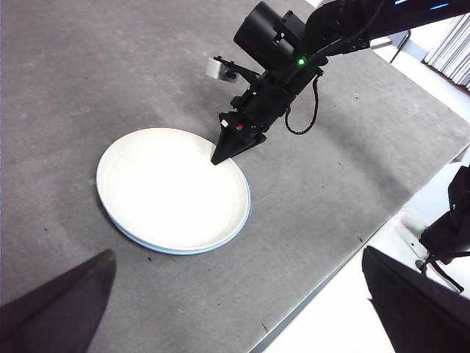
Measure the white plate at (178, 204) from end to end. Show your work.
Physical size ≈ 21.1 cm
Edges: (98, 166), (247, 216)
Apparent size = √((247 − 98)² + (216 − 166)²) = 157 px
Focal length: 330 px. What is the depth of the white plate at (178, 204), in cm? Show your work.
Distance = focal length × physical size / apparent size = 330 × 21.1 / 157 = 44.4 cm
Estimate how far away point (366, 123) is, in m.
0.749
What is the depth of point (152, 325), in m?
0.361
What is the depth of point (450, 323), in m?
0.077
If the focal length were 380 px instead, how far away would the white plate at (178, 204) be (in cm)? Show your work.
Distance = focal length × physical size / apparent size = 380 × 21.1 / 157 = 51.1 cm
